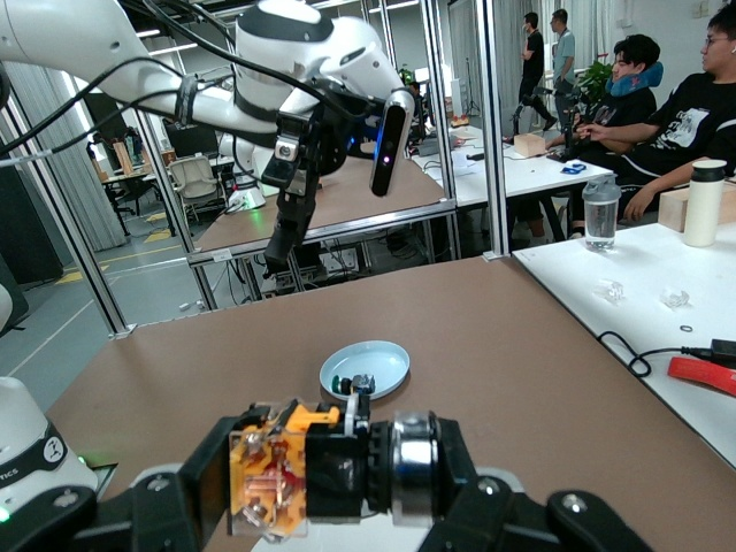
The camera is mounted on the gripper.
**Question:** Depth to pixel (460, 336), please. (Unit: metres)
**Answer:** 0.947 metres, roughly.

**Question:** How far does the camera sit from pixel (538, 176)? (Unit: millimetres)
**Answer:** About 2113 millimetres.

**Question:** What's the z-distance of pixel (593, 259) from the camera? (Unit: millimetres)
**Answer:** It's about 1183 millimetres away.

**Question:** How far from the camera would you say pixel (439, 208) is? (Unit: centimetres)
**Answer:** Looks like 190.2 centimetres.

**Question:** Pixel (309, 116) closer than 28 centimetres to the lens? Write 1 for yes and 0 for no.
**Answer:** 0

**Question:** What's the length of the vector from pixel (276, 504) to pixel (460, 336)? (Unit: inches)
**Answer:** Roughly 33.7 inches.

